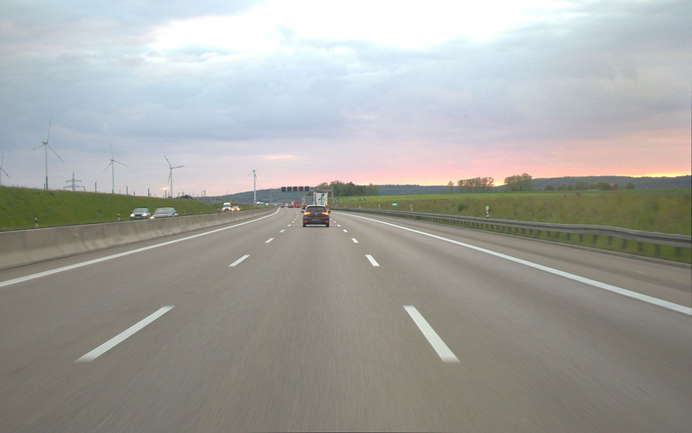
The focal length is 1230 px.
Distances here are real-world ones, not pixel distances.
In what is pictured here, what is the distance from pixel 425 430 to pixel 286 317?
8531 mm

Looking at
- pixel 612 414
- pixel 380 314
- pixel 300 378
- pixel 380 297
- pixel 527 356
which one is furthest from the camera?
pixel 380 297

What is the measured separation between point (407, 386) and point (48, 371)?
3366 mm

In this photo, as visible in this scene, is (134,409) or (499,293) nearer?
(134,409)

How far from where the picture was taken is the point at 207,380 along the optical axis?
1080 centimetres

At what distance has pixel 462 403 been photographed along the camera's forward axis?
31.6 ft

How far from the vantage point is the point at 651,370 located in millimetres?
11407

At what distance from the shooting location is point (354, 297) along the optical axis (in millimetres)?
20099

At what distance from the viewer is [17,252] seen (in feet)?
91.3

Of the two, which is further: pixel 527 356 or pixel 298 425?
pixel 527 356

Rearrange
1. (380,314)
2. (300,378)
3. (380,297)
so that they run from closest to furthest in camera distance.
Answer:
(300,378), (380,314), (380,297)

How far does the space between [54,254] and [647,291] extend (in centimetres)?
1566

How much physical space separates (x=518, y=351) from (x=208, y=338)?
11.9 feet

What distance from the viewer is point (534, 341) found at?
551 inches

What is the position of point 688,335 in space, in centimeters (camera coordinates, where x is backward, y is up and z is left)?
(-1449, -143, -404)

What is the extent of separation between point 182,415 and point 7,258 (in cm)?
1893

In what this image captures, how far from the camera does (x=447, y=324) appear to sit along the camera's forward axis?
623 inches

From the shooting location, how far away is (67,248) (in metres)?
33.0

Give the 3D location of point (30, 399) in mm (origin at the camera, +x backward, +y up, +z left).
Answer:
(-9722, -1466, 2463)

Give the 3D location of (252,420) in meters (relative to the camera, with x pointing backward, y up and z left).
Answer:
(-8.87, -1.48, 0.66)

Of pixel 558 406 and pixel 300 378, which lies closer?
pixel 558 406

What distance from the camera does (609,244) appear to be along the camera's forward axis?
40.3 metres

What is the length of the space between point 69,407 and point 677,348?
6854mm
